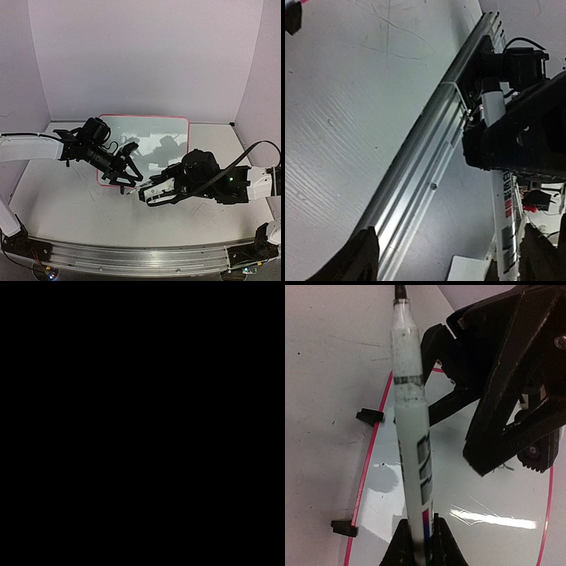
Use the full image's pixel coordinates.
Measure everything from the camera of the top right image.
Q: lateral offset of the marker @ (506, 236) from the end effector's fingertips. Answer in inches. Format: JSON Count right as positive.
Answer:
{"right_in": 1.0}
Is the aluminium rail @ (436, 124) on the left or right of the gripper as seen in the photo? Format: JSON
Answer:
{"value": "left"}
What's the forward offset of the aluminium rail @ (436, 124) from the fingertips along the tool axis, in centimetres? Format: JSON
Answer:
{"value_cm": 30.0}
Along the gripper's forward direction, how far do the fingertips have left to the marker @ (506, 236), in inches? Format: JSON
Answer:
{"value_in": 0.3}
